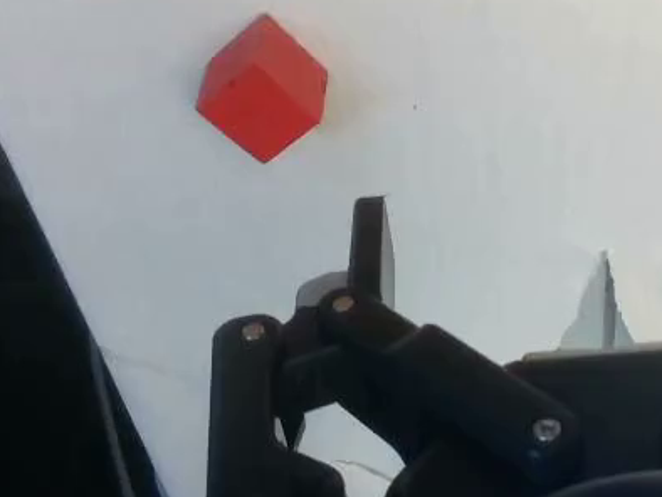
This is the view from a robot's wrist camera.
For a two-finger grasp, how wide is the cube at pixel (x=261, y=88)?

7.0 cm

